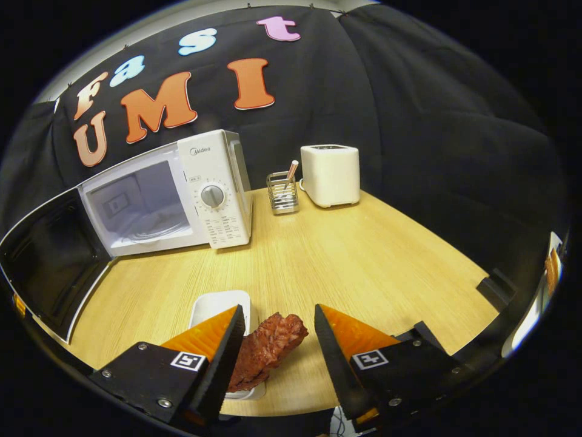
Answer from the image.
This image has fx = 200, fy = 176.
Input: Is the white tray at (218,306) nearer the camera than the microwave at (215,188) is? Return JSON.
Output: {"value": true}
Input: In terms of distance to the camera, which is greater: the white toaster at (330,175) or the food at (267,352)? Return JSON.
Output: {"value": "white toaster"}
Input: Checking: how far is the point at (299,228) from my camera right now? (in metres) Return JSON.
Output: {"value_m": 0.416}
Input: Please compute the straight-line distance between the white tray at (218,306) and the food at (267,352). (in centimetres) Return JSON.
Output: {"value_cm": 10.4}
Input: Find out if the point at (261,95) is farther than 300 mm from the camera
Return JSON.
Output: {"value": true}
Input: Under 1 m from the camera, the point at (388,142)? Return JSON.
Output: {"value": true}
